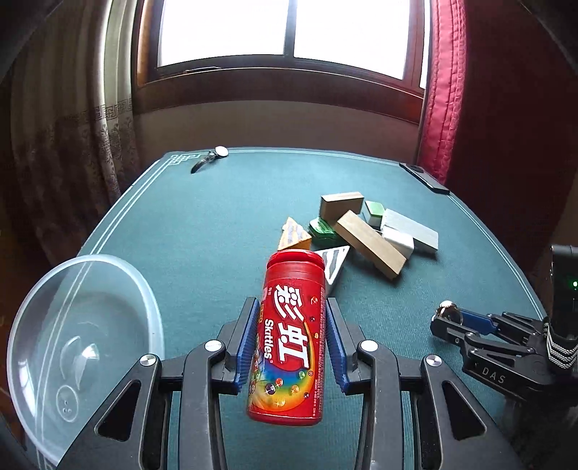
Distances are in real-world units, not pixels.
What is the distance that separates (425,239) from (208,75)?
0.747 metres

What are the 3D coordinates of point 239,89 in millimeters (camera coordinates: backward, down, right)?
(-574, -496, -159)

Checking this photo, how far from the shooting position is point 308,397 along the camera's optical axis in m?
0.073

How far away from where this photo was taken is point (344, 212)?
273mm

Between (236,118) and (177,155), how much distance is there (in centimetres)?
25.5

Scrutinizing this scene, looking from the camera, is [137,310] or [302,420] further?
[137,310]

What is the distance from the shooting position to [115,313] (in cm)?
16.5

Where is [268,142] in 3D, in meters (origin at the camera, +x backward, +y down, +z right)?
(-0.696, -0.343, -0.070)

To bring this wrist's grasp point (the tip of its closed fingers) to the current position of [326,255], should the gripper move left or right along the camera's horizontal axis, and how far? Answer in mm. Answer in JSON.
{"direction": "right", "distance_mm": 35}

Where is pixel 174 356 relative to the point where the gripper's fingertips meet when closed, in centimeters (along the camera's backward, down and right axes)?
(-1.8, 5.7, -9.4)

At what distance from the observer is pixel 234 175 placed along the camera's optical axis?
0.398 meters

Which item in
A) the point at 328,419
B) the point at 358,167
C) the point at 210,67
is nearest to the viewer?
the point at 328,419

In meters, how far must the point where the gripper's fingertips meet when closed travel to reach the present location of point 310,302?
0.037

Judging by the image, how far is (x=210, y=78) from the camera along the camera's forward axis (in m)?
0.536

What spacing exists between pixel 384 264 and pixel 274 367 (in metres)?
0.186

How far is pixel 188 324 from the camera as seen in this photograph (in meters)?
0.174

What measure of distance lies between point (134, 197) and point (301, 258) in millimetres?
378

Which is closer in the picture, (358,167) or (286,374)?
(286,374)

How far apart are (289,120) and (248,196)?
0.460m

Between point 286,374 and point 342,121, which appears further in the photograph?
point 342,121

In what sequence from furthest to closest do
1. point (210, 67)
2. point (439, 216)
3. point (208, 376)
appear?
point (210, 67) → point (439, 216) → point (208, 376)

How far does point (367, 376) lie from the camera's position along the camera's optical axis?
6.4cm

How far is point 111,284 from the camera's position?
181 millimetres

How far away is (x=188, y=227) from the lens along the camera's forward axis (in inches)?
10.82

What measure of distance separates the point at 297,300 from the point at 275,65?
81.9 cm

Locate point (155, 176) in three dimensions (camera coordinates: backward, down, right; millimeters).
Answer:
(-398, -144, -285)

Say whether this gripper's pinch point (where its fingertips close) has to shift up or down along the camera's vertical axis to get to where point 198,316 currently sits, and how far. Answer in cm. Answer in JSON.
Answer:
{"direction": "down", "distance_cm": 3.0}
